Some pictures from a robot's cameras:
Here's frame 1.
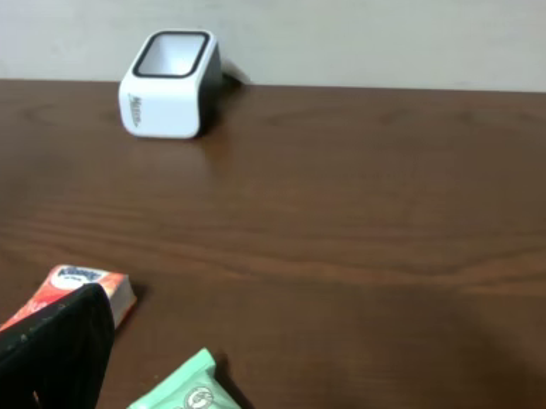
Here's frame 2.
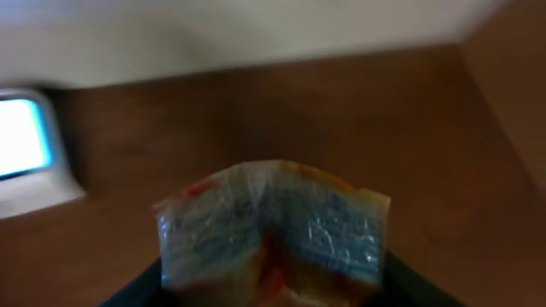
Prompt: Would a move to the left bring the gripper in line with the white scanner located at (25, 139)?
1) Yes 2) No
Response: 1

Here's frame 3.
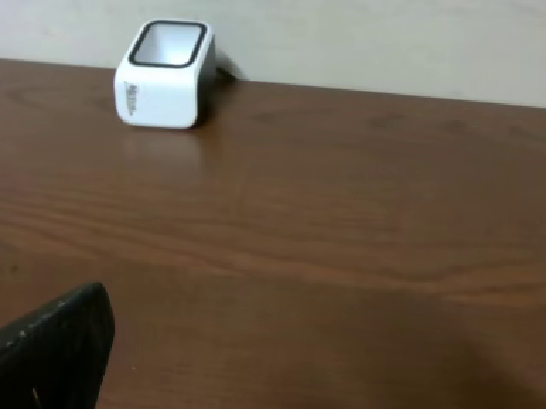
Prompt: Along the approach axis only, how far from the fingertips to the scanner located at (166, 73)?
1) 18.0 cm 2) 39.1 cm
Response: 2

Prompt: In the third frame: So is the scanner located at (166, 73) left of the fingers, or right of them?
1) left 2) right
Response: 1

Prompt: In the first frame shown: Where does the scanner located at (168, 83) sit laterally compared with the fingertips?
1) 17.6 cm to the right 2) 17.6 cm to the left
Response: 2

